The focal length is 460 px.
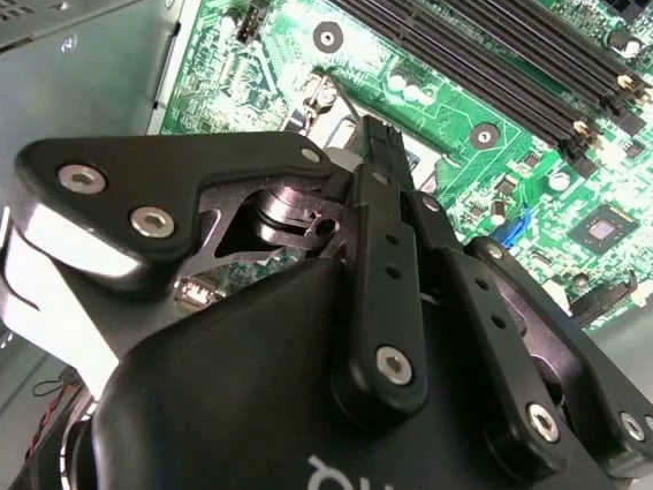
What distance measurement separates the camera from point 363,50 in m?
0.175

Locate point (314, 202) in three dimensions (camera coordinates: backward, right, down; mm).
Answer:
(-121, -3, -11)

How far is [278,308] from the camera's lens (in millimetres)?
79

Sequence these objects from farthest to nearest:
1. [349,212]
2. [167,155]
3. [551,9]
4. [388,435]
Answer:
[551,9], [349,212], [167,155], [388,435]

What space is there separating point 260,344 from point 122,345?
0.069 ft

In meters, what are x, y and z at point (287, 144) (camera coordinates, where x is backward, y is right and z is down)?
(-0.120, -0.010, -0.026)

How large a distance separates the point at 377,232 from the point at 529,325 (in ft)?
0.166

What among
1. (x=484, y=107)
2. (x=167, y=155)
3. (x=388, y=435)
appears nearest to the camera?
(x=388, y=435)

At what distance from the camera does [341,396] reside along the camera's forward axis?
69mm

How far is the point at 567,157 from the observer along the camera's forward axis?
170 millimetres

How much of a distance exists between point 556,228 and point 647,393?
0.132 m

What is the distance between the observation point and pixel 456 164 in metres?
0.193

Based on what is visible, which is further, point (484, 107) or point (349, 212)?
point (484, 107)

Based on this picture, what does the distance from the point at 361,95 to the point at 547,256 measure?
0.388 feet

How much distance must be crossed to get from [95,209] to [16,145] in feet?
0.249

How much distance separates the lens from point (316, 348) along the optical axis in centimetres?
7.6

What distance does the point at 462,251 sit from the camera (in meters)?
0.125

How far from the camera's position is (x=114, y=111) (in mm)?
180

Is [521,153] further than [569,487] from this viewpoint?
Yes

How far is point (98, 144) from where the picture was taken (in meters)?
0.085

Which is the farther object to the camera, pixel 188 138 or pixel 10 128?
pixel 10 128

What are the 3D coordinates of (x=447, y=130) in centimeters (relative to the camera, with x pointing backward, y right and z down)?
(-18.9, 5.1, -4.8)

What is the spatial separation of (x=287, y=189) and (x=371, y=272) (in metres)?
0.039
